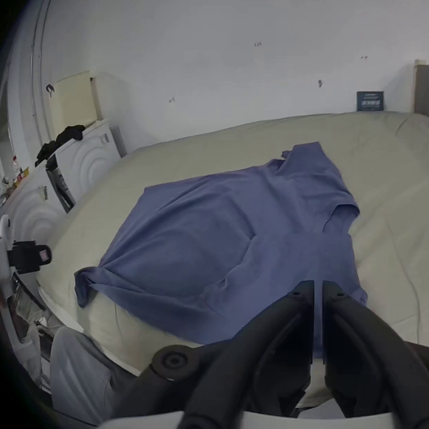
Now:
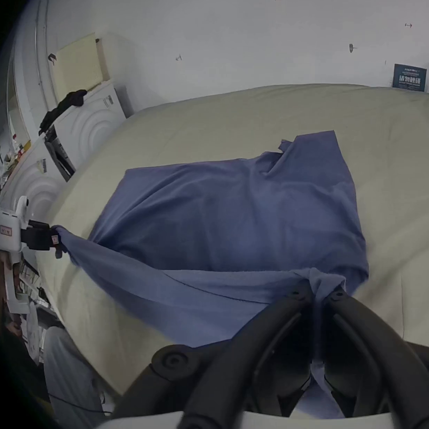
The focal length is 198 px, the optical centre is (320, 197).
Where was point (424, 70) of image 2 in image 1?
[381, 93]
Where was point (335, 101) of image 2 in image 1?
[313, 126]
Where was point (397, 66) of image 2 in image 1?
[358, 93]
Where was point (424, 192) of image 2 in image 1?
[388, 169]
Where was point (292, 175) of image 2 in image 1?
[296, 170]
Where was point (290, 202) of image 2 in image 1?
[298, 183]
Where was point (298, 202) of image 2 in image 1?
[304, 183]
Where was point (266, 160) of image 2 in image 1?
[274, 164]
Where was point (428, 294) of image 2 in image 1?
[404, 219]
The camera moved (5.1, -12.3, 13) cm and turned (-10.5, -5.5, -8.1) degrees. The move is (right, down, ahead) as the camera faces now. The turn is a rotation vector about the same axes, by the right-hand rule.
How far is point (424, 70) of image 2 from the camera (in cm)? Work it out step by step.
Same point in image 1: (381, 93)
Lens distortion: too large to triangulate
Estimated depth ≈ 77.8 cm
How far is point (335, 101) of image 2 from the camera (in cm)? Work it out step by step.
Same point in image 1: (313, 126)
Lens distortion: too large to triangulate
Estimated depth ≈ 63.4 cm
